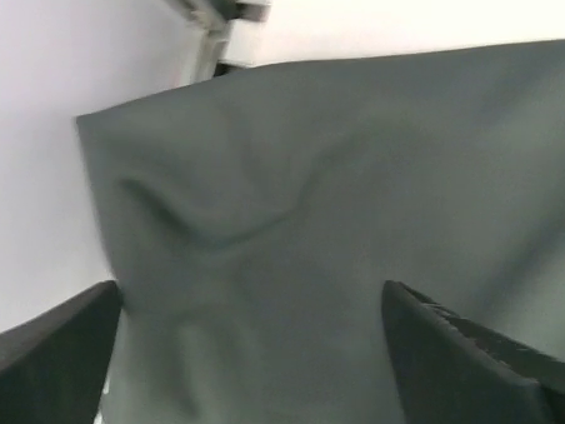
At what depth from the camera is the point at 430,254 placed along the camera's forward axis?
7.56 inches

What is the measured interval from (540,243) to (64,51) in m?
0.19

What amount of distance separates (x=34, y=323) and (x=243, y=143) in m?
0.12

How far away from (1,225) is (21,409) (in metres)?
0.12

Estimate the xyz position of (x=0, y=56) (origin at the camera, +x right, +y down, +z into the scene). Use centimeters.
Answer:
(-9.4, -5.2, 16.0)

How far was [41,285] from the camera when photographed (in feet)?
0.68

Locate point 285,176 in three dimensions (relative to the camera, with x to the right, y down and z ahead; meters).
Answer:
(0.001, -0.015, 0.209)

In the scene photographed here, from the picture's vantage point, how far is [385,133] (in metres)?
0.20

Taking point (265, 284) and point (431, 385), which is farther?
point (265, 284)

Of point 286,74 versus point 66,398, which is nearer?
point 66,398

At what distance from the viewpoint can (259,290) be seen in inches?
8.33

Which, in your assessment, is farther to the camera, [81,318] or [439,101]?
[439,101]

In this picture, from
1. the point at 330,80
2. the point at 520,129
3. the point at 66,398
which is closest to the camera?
the point at 66,398

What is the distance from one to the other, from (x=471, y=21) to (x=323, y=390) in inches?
6.19

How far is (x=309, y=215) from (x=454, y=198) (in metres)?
0.06

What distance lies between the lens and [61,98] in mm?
190

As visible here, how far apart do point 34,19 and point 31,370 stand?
131 mm

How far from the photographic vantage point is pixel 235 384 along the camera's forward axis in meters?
0.21

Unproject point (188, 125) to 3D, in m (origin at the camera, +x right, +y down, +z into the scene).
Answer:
(-0.039, -0.036, 0.203)

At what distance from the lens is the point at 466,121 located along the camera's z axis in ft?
0.63

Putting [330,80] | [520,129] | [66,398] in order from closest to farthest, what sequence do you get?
[66,398], [520,129], [330,80]

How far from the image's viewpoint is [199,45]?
10.06 inches

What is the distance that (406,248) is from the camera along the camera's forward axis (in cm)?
19.5
